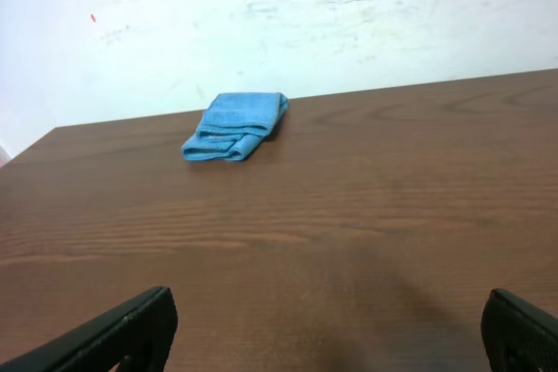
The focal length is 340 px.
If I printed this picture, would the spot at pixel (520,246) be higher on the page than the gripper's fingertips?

yes

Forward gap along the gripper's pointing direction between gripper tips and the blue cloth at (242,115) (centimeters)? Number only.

41

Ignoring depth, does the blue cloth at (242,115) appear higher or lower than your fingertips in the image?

higher

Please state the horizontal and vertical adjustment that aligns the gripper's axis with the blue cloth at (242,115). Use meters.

0.12 left / 0.05 down

